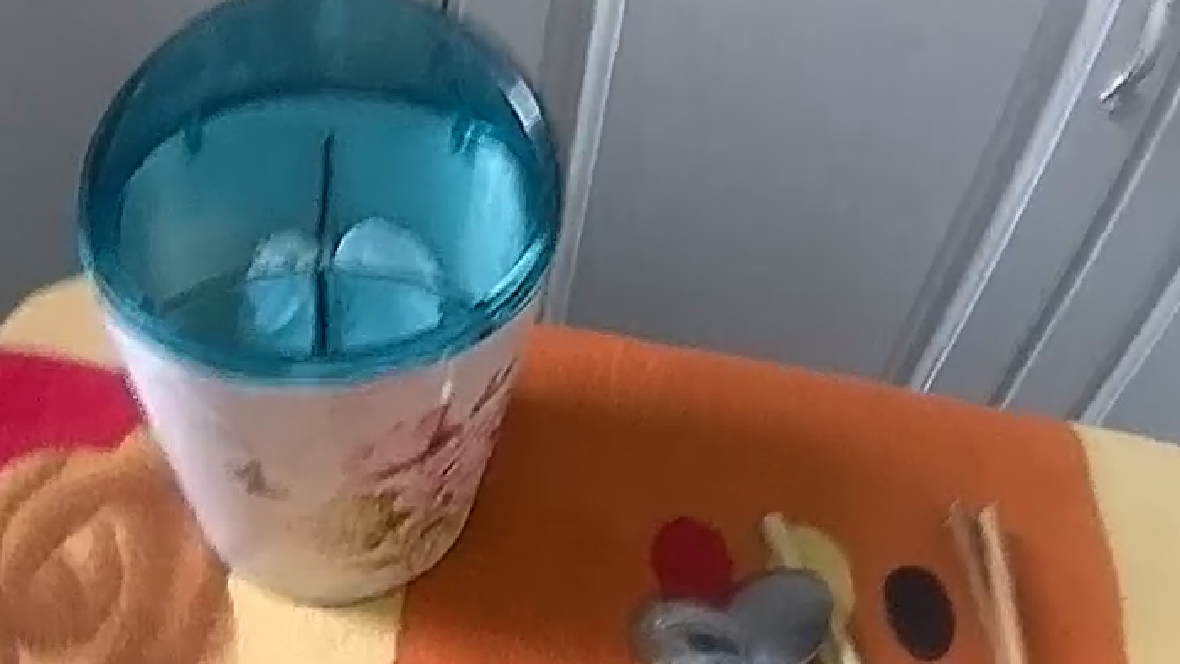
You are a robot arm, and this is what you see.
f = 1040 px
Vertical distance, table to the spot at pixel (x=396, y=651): 0 mm.
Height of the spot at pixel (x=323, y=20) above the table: 136 mm.
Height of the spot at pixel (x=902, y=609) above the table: 0 mm.
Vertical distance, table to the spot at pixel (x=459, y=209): 96 mm.
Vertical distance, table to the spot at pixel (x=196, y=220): 95 mm.
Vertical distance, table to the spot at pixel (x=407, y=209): 89 mm.
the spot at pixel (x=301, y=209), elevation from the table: 87 mm.
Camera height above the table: 275 mm.
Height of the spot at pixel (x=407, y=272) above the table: 83 mm.
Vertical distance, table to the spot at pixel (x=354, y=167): 96 mm.
